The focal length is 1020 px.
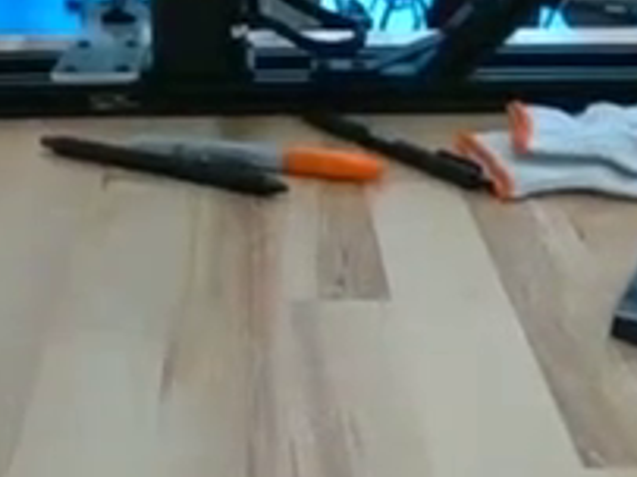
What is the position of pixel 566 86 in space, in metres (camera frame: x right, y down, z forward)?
(0.139, -0.084, 0.607)

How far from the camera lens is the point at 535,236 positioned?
464 millimetres

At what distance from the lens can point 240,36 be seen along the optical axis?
603 millimetres

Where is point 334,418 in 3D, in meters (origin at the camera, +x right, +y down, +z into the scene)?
(0.005, 0.060, 0.333)

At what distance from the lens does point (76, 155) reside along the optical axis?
0.539 metres

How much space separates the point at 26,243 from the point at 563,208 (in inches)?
9.77

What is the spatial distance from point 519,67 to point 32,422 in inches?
15.62

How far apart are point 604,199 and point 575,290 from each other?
0.317 feet

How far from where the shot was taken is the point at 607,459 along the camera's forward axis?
0.319 m

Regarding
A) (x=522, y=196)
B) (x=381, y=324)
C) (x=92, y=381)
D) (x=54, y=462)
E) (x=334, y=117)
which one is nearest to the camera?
(x=54, y=462)

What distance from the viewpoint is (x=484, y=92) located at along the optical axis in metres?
0.605

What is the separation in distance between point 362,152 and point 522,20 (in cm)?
12.3

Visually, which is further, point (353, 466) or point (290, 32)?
point (290, 32)

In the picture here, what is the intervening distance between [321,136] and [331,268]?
0.514 feet

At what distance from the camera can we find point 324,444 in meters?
0.320

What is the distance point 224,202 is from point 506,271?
0.459 ft

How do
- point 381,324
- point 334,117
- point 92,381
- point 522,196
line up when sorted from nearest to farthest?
point 92,381 → point 381,324 → point 522,196 → point 334,117

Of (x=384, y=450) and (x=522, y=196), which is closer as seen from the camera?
(x=384, y=450)

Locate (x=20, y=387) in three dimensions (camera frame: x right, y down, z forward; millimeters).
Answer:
(-104, 52, 345)

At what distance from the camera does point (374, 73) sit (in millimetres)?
606

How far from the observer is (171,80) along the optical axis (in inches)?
23.59

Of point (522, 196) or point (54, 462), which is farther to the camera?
point (522, 196)

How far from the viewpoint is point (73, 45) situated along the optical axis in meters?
0.644
